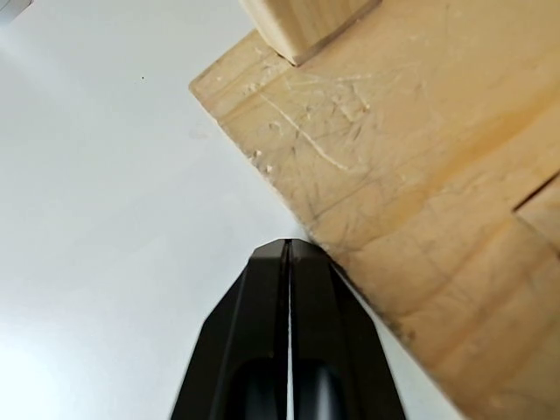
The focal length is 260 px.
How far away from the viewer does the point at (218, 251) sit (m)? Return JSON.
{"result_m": 0.105}
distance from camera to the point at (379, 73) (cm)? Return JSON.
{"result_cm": 9.5}
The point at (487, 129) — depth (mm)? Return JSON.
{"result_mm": 78}
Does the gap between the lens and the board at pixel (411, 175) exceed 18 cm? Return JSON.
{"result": false}
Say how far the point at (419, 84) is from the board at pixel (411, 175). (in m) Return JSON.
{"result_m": 0.035}
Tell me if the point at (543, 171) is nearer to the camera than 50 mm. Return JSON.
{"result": false}
